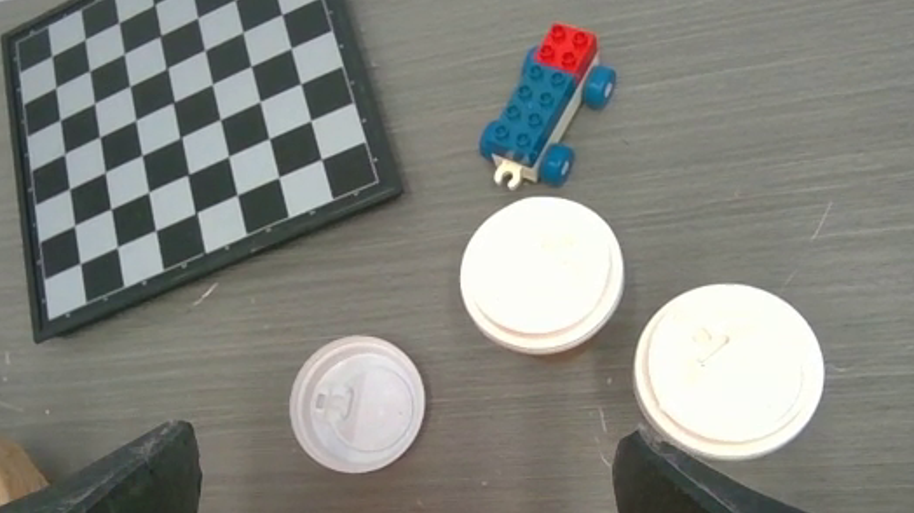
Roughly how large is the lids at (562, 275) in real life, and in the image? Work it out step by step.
Real size ≈ 8.8 cm
Edges: (461, 275), (623, 275)
Apparent size = 623 − 461 = 162 px
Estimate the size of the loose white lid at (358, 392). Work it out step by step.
Real size ≈ 9.3 cm
Edges: (358, 335), (358, 473)
Apparent size = 473 − 335 = 138 px
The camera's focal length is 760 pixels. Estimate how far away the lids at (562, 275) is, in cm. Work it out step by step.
Depth = focal length × real size / apparent size = 760 × 8.8 / 162 = 41.3 cm
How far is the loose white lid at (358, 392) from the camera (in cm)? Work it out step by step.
Depth = focal length × real size / apparent size = 760 × 9.3 / 138 = 51.2 cm
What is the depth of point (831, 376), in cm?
44.9
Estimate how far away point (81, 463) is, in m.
0.58
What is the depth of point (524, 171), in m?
0.51
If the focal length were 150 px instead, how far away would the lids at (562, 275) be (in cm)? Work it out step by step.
Depth = focal length × real size / apparent size = 150 × 8.8 / 162 = 8.1 cm
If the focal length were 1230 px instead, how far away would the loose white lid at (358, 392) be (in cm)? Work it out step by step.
Depth = focal length × real size / apparent size = 1230 × 9.3 / 138 = 82.9 cm
